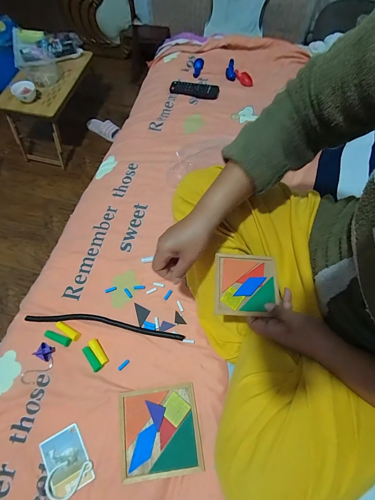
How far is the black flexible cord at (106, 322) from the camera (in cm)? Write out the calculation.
Endpoints: (25, 316), (184, 337)
Physical size ≈ 35.2 cm
Size in the image = √((184 - 25)² + (337 - 316)²) = 160 px
Focal length ≈ 250 px
Distance from the camera = focal length × physical size / size in the image = 250 × 35.2 / 160 = 55.0 cm
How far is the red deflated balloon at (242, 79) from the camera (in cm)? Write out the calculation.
Endpoints: (237, 69), (251, 87)
Physical size ≈ 8.1 cm
Size in the image = √((251 - 237)² + (87 - 69)²) = 23 px
Distance from the camera = focal length × physical size / size in the image = 250 × 8.1 / 23 = 88.0 cm
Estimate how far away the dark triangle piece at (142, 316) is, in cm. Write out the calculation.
Endpoints: (139, 305), (139, 327)
Physical size ≈ 4.9 cm
Size in the image = 327 - 305 = 22 px
Distance from the camera = focal length × physical size / size in the image = 250 × 4.9 / 22 = 55.7 cm
